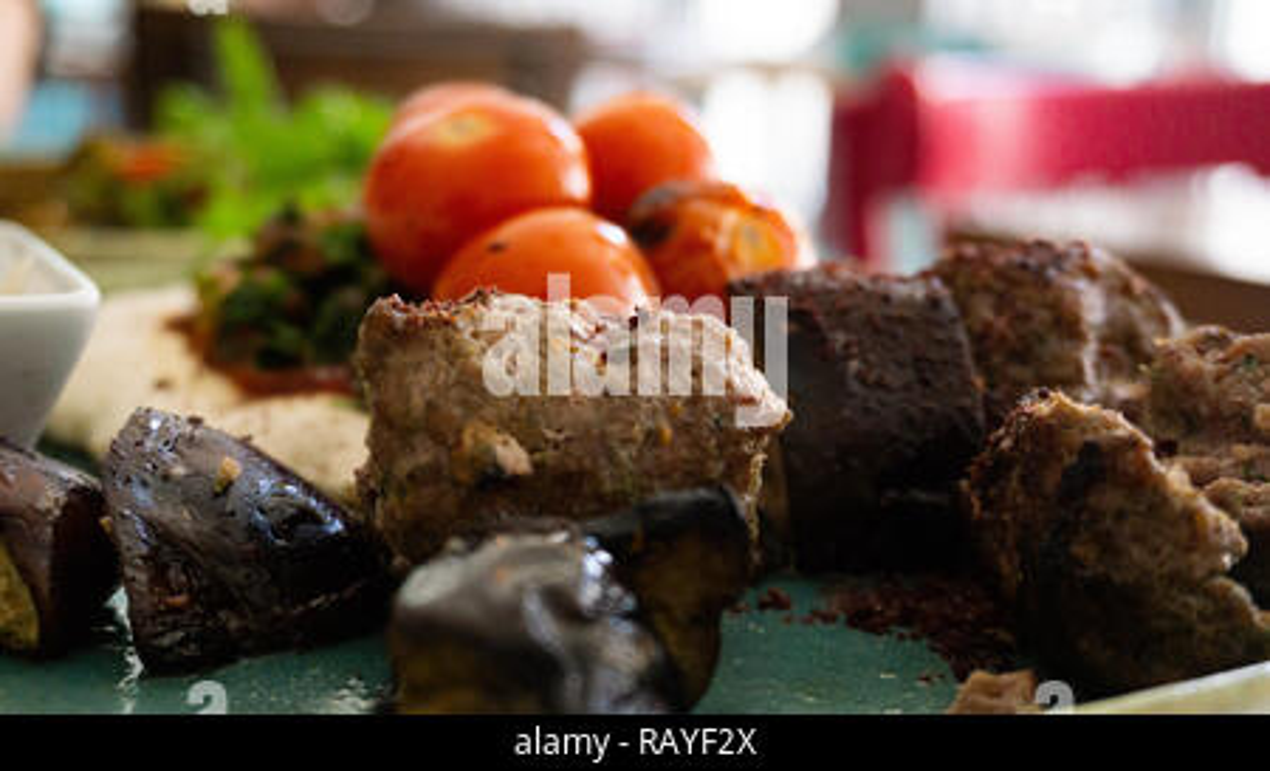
max dimension of the food on plate located at (548, 410)	5.0 centimetres
width (the grilled eggplant piece located at (870, 419))	2.8 centimetres
viewer distance to the charred eggplant slice located at (523, 634)	20.4 centimetres
